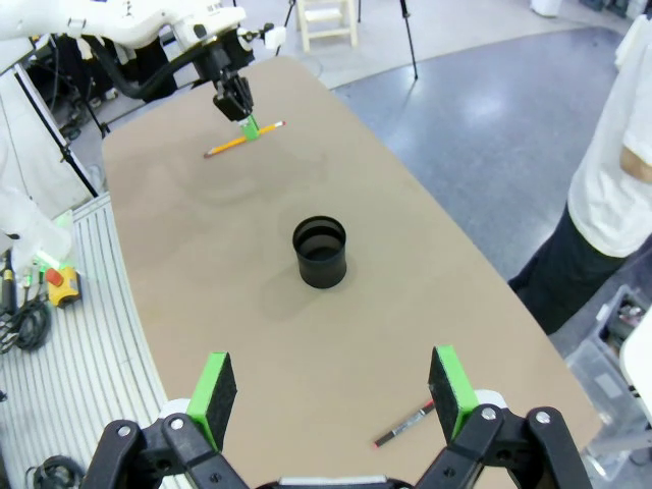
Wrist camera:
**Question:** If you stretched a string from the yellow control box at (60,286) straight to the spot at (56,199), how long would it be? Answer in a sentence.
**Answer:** The Euclidean distance from the yellow control box at (60,286) to the spot at (56,199) measures 139.6 centimetres.

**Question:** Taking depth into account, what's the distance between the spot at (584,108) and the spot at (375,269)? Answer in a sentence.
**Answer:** Measured in 3D, the distance from the spot at (584,108) to the spot at (375,269) is 274.4 centimetres.

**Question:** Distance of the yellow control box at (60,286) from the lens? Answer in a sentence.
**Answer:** In this image, the depth of the yellow control box at (60,286) is roughly 74.2 centimetres.

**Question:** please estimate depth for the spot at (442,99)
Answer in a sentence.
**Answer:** The spot at (442,99) lies at roughly 226.0 centimetres from the camera.

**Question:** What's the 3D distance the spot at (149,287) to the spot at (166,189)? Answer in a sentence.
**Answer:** distance from the spot at (149,287) to the spot at (166,189) is roughly 23.5 centimetres

